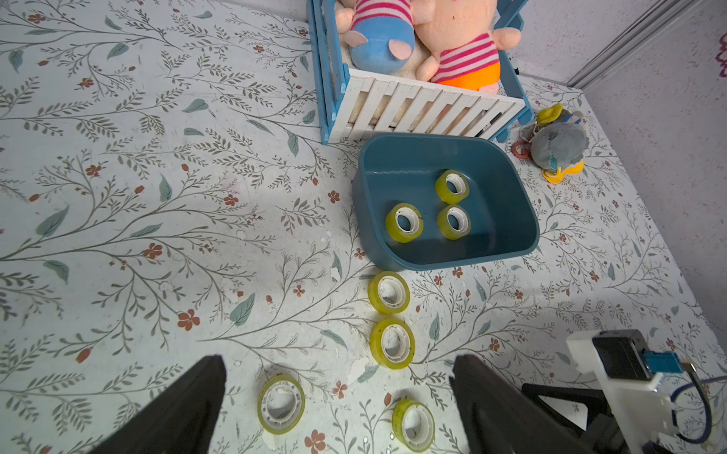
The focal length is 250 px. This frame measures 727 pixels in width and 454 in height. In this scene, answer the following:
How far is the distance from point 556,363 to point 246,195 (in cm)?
46.9

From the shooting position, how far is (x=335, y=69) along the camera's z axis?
0.308 metres

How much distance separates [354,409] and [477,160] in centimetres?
36.5

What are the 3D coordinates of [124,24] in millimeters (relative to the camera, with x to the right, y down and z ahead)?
(-296, -254, 340)

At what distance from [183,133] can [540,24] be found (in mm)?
741

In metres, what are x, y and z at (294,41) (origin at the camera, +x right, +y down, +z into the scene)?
(-0.086, -0.287, 0.425)

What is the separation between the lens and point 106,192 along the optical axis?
0.870 ft

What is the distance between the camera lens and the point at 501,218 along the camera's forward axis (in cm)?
39.7

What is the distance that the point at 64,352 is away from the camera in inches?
8.43

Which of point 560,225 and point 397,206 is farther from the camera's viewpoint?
point 560,225

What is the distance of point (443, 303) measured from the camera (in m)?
0.338

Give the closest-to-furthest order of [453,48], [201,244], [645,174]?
[201,244]
[453,48]
[645,174]

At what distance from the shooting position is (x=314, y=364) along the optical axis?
26.7cm

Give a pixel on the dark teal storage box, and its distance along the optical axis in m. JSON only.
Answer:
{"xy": [507, 204], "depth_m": 0.389}

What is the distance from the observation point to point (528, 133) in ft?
1.724

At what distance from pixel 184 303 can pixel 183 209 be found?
3.80 inches

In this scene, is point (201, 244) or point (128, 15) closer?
point (201, 244)

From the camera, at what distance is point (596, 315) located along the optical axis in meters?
0.415
